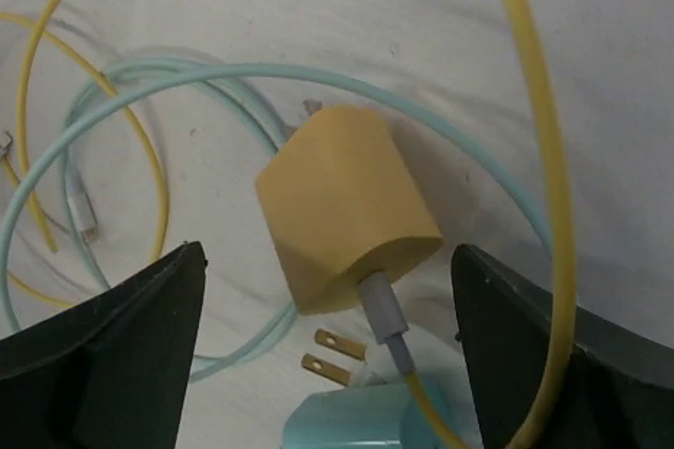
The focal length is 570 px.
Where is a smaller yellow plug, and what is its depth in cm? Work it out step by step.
Location: (344, 209)
Endpoints: (299, 129), (370, 274)
Size in pixels = sqrt((370 - 299)^2 + (274 - 129)^2) = 161 px
Actual size: about 4.1 cm
Depth = focal length * actual size / size in pixels = 570 * 4.1 / 161 = 14.5 cm
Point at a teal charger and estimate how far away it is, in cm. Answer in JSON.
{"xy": [360, 448], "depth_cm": 15.1}
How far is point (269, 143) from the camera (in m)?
0.191
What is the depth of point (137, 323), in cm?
10.0
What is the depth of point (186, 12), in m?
0.194
